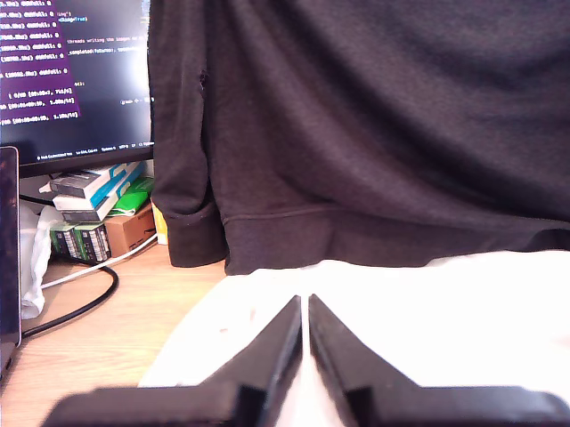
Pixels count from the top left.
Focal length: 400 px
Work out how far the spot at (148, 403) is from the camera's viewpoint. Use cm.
5.6
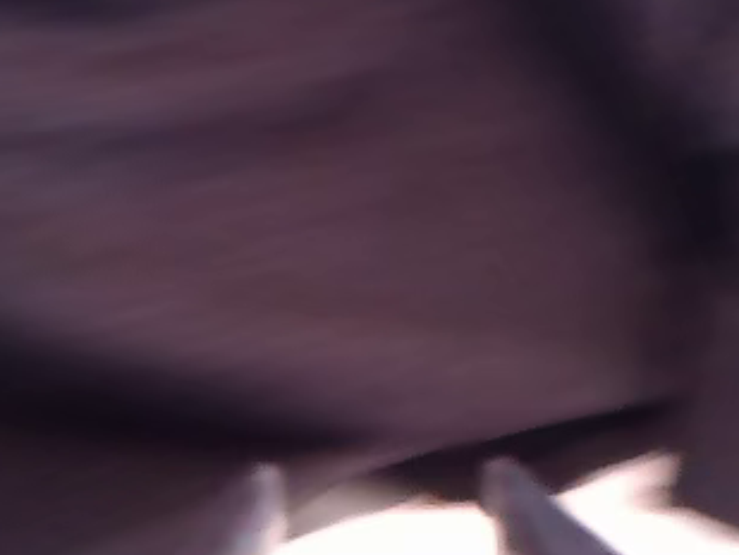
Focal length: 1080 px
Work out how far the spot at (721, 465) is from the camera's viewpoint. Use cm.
40.9
